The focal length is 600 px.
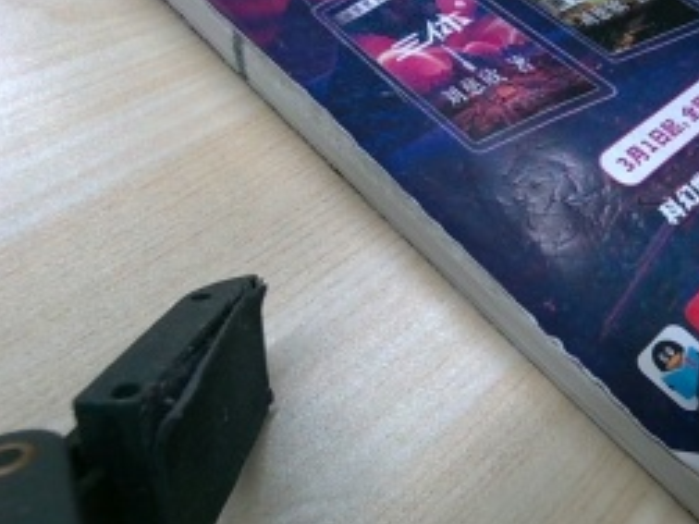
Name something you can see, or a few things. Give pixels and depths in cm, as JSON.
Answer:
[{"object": "dark purple magazine", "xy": [570, 115], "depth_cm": 12.9}]

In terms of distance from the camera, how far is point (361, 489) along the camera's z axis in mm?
99

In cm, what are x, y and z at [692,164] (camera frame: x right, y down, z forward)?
(7.4, -2.1, 12.1)

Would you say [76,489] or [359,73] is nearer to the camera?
[76,489]

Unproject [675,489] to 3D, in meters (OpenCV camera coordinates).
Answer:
(0.054, 0.038, 0.093)

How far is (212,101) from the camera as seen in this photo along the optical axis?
14.5cm

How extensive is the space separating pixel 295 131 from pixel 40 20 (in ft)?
0.233

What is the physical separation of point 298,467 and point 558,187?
72mm

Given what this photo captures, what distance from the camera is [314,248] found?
0.406 ft

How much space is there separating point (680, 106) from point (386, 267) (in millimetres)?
79

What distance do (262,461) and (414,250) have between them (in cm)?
5.0

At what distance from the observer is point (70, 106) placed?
0.143m

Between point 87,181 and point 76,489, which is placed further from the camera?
point 87,181

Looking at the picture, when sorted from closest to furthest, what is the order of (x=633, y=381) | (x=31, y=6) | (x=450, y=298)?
(x=633, y=381) → (x=450, y=298) → (x=31, y=6)

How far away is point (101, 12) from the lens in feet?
0.525

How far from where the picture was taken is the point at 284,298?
4.64 inches

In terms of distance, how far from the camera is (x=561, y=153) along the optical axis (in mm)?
122

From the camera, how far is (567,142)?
124 mm
